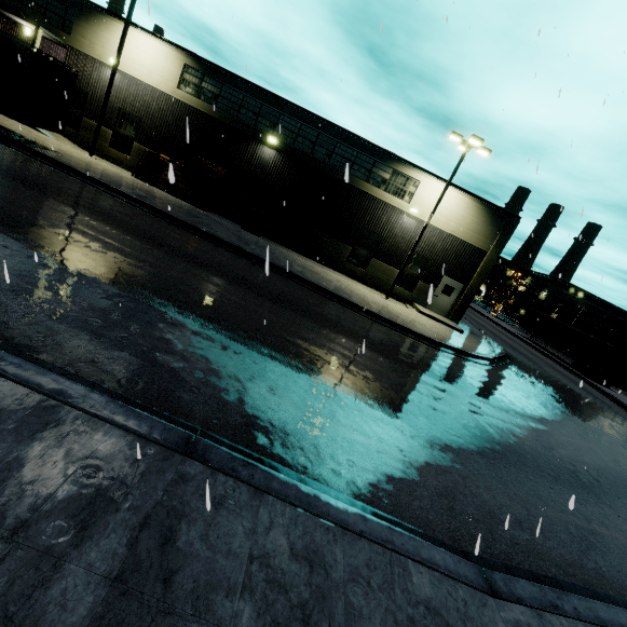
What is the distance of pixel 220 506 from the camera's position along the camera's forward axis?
3.29m

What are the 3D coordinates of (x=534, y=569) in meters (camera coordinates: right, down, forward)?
(3.15, 3.62, 4.93)

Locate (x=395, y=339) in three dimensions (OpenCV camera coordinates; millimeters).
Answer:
(3264, 1007, 13602)

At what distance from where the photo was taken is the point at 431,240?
22.1m

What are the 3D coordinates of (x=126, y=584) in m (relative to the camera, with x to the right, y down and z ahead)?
(-1.28, 1.86, 2.44)

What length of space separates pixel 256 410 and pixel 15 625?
341 cm

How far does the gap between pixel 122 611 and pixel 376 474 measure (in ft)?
12.2

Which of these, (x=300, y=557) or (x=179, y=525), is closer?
(x=179, y=525)

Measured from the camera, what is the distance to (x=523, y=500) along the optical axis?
659 centimetres

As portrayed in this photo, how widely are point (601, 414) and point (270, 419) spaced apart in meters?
21.7

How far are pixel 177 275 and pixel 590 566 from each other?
33.3ft

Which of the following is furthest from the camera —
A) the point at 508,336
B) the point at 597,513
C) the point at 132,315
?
the point at 508,336

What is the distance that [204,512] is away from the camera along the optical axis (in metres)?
3.17

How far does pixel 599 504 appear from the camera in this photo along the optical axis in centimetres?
801

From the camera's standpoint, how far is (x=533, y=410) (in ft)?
43.3

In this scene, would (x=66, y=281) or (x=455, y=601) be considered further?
(x=66, y=281)

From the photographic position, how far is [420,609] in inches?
129

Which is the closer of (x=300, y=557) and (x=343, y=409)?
(x=300, y=557)

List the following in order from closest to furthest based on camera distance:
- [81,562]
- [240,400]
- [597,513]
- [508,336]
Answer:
[81,562], [240,400], [597,513], [508,336]

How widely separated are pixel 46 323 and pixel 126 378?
1535 mm

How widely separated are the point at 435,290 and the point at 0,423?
22899mm

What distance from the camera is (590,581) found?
5.26 metres

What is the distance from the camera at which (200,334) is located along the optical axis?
6.76 meters
